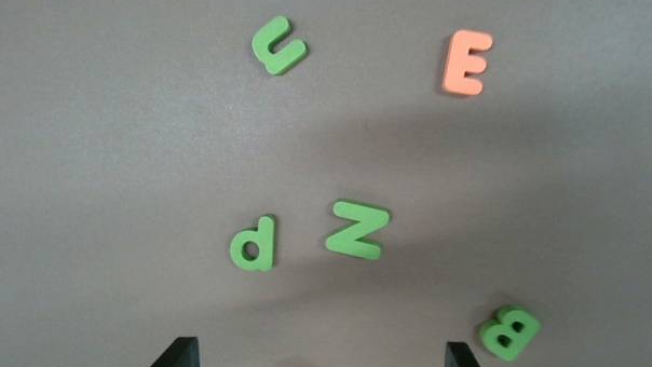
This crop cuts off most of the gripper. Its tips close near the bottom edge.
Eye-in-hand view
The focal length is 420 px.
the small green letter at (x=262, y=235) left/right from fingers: Left 3.8 cm
